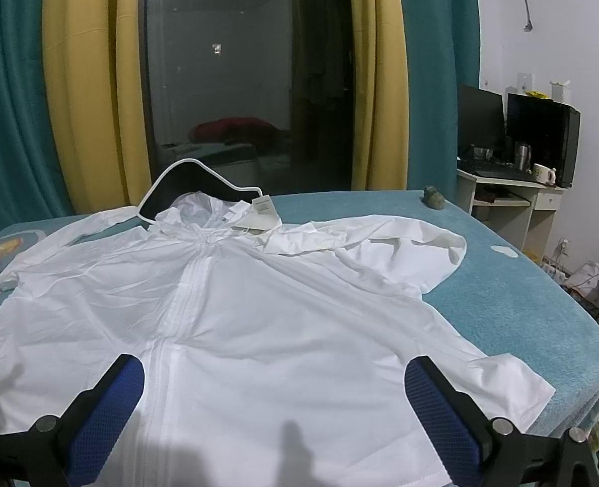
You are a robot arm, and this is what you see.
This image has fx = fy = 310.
From this vantage point, how far off is the point at [317, 25]? [metres] Number only.
Answer:
1.020
How much farther into the scene does the point at [498, 116] lie than the point at [54, 206]? [metres] Number only.
Answer:
0.648
How distant is the point at [182, 239] from the point at [54, 206]? [metres] Number only.
Answer:
0.480
distance camera the point at [182, 239]
[metres] Number only.
Answer:
0.461
